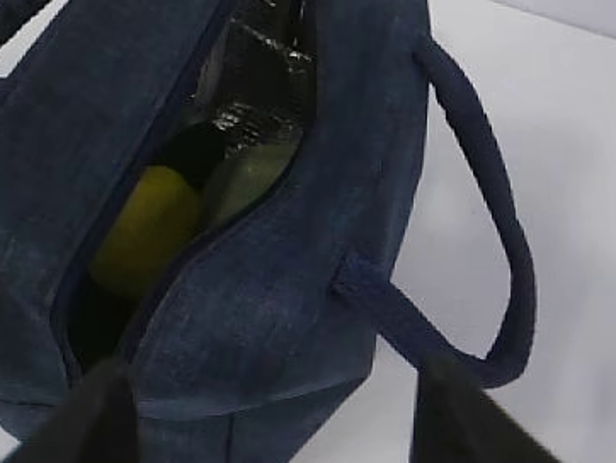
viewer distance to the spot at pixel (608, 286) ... 48.5 cm
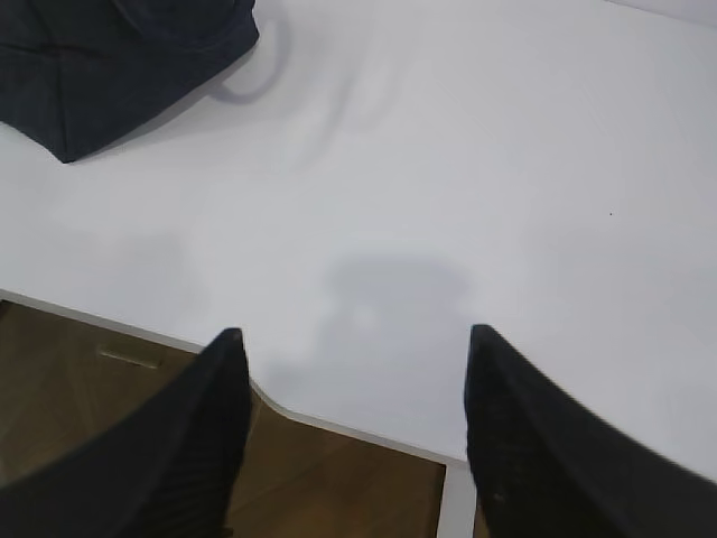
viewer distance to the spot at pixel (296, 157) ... 47.6 cm
